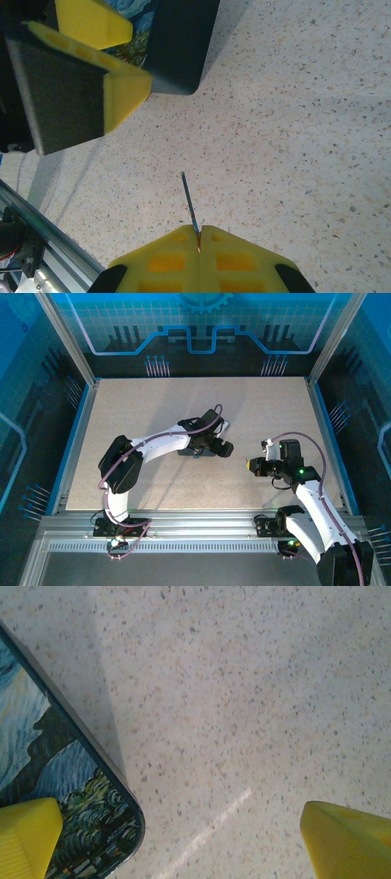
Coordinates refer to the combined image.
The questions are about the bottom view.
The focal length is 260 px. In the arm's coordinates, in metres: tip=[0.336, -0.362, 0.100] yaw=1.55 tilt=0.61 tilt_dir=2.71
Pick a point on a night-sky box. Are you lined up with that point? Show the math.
Night-sky box: pixel (21, 758)
Going straight down, the gripper lands at: (145, 777)
Error right in the image ≈ -0.055 m
Error up in the image ≈ 0.020 m
Image right, in the arm's axes = (cos(yaw), sin(yaw)) = (cos(1.55), sin(1.55)) = (0.021, 1.000)
Image up, in the arm's axes = (-sin(yaw), cos(yaw)) = (-1.000, 0.021)
Move = error right · image right + error up · image up = -0.055 · (0.021, 1.000) + 0.020 · (-1.000, 0.021) = (-0.021, -0.055) m
New position = tip + move = (0.336, -0.362) + (-0.021, -0.055) = (0.315, -0.417) m
Length of the move = √((-0.021)² + (-0.055)²) = 0.059 m
Lined up (within 0.02 m)? 0.059 ≥ 0.02, so no
